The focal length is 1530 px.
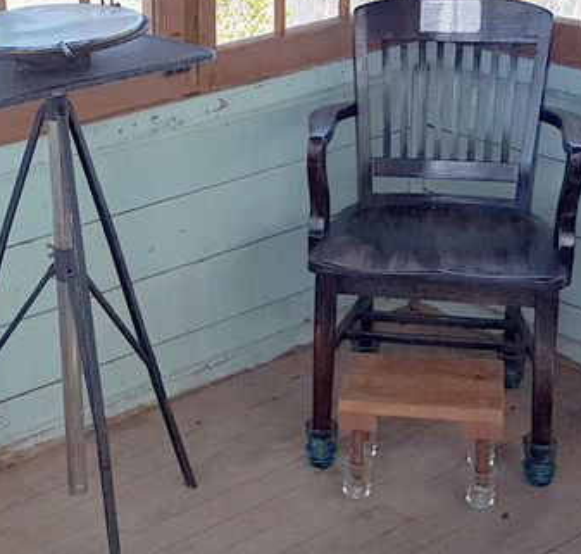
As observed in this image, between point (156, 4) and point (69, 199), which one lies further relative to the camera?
point (156, 4)

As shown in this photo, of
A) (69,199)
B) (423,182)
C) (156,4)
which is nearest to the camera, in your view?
(69,199)

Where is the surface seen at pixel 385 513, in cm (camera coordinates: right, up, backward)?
(22, -55, -358)

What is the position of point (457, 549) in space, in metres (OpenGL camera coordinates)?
(0.37, -0.61, -3.44)

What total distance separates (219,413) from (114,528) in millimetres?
930

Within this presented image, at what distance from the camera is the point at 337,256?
3.55 m

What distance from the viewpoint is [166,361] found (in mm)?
4046

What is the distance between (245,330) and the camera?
4.22 metres

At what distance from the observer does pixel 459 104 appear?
4319mm

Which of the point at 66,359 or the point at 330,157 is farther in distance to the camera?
the point at 330,157

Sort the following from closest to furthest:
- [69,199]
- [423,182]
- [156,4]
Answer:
[69,199]
[156,4]
[423,182]

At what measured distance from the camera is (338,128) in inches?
168

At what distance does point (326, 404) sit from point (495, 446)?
0.49 m

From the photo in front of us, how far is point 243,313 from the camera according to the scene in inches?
165

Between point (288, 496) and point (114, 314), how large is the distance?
671mm

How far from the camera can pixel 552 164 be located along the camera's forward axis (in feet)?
13.8

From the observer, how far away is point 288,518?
3560mm

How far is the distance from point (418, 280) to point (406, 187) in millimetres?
1030

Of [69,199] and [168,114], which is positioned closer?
[69,199]

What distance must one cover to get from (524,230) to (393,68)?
0.64 metres

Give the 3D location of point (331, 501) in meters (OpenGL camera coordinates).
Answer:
(0.10, -0.53, -3.63)

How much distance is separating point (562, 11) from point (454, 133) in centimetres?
47

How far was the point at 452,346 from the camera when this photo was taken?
12.7ft
